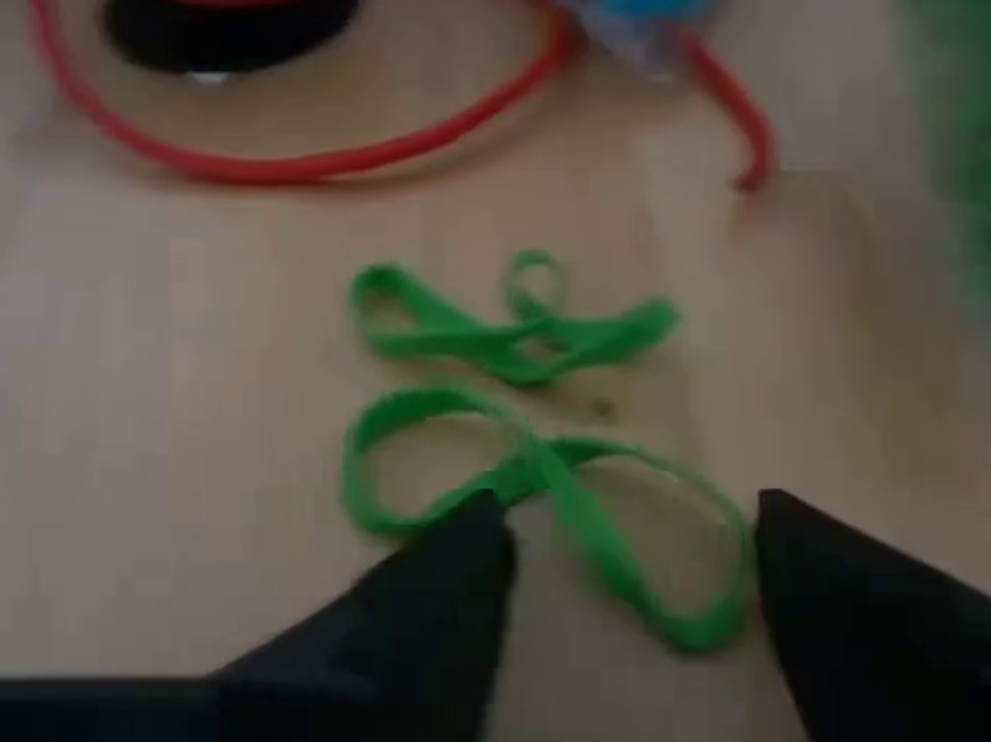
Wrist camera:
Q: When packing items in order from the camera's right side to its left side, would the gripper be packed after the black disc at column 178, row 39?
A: no
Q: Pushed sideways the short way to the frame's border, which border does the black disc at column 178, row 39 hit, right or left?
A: left
